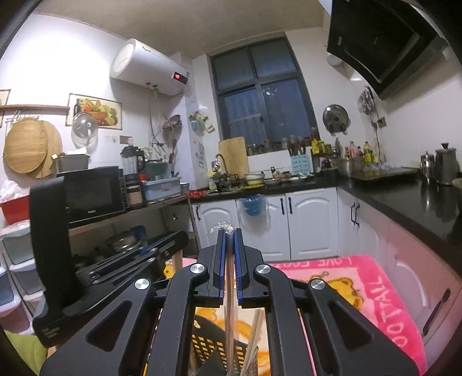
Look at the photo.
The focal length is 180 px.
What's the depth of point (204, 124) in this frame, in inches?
It's roughly 81.3 inches from the lens.

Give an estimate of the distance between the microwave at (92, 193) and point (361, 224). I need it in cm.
They're about 137.2 centimetres apart.

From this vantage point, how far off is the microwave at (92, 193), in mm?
It's about 729 millimetres away.

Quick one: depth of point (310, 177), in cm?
144.4 centimetres from the camera.

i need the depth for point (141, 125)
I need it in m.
Depth: 1.548 metres.

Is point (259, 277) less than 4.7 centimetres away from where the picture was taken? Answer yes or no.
No.

